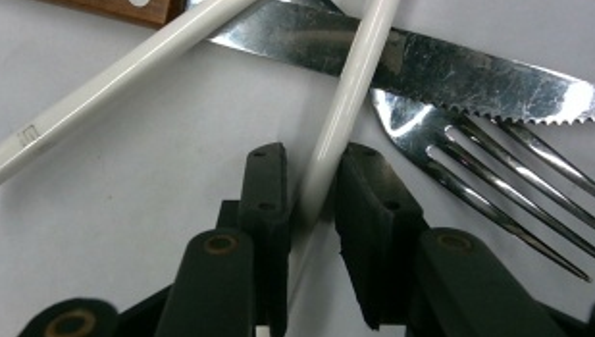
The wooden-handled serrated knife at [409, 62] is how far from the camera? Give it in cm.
It's roughly 9.6 centimetres from the lens.

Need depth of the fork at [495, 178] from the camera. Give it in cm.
I'd estimate 10.2 centimetres.

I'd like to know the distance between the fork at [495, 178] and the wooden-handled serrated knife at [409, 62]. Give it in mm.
Around 35 millimetres, point to point.

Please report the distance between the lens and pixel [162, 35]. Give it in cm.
Looks like 9.3 centimetres.

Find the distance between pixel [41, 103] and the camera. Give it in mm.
It's roughly 109 millimetres from the lens.

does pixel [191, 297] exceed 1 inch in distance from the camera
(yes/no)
yes

